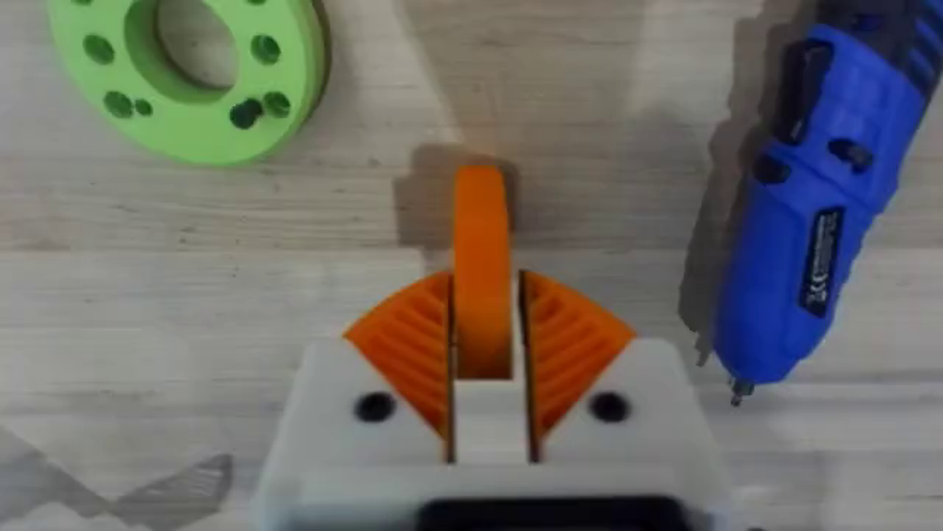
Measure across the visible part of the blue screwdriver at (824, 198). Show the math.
Physical size ≈ 4.8 cm
Endpoints: (752, 177), (879, 214)
Size in the image = √((879 − 752)² + (214 − 177)²) = 132 px
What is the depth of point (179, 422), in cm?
31.4
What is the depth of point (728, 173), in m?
0.233
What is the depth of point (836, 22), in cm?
17.4
